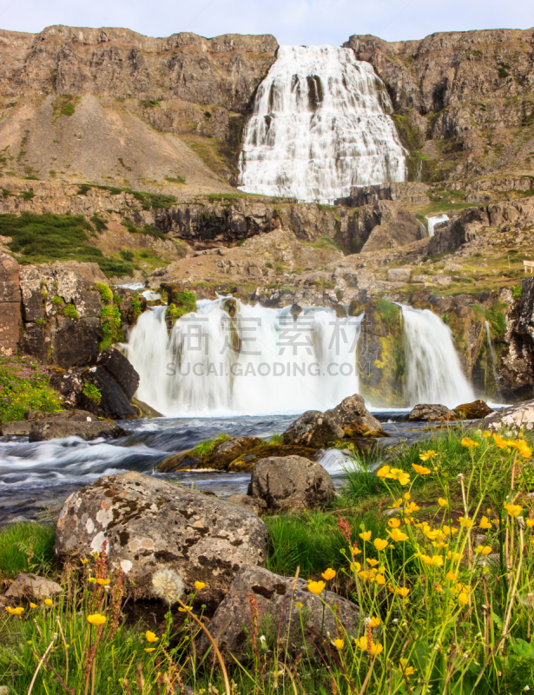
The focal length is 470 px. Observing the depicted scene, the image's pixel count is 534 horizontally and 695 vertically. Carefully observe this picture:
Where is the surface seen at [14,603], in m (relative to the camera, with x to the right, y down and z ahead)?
(-1.64, 1.66, 3.04)

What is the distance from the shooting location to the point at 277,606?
227cm

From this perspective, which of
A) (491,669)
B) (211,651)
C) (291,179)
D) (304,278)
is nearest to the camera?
(491,669)

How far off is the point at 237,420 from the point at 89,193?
5770cm

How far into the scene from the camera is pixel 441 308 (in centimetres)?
2230

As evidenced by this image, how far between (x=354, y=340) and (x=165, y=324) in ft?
28.4

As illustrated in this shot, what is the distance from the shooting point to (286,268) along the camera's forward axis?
51188mm

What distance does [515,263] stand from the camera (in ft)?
105

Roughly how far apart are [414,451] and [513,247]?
35850 millimetres

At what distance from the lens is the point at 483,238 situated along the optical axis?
39.1 m

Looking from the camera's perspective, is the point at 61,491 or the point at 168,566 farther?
the point at 61,491

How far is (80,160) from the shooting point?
7981 cm

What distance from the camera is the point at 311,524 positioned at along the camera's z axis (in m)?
3.85

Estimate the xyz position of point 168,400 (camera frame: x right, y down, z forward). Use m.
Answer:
(-4.18, 2.24, 19.91)

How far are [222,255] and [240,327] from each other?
29806 mm

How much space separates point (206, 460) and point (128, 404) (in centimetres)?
919

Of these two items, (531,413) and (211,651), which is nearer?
(211,651)

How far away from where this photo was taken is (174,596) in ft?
10.1

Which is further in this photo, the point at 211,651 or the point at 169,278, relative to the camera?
the point at 169,278

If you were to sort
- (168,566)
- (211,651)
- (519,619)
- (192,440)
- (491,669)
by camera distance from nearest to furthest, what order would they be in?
(491,669) → (519,619) → (211,651) → (168,566) → (192,440)

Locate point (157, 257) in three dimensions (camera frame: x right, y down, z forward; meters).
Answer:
(-13.79, -11.33, 58.97)

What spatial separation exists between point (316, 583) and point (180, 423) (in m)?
15.1

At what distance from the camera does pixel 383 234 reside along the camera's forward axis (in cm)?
5541
